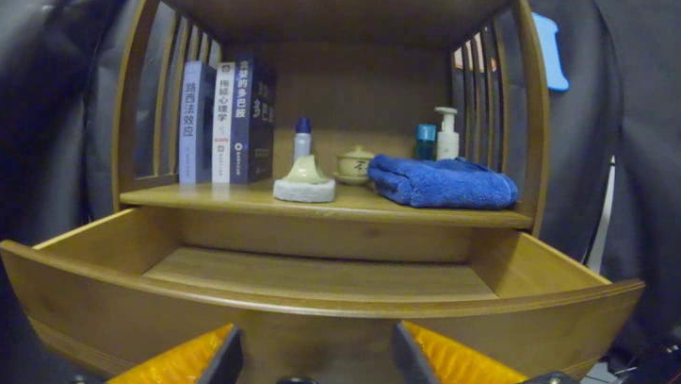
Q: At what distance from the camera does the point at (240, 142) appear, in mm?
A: 499 mm
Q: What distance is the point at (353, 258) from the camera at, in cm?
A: 46.4 cm
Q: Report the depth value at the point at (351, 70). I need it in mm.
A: 645 mm
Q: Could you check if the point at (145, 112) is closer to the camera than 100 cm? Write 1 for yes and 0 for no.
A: 1
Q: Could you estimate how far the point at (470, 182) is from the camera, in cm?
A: 35.5 cm
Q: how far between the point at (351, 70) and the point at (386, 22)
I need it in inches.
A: 6.4 in
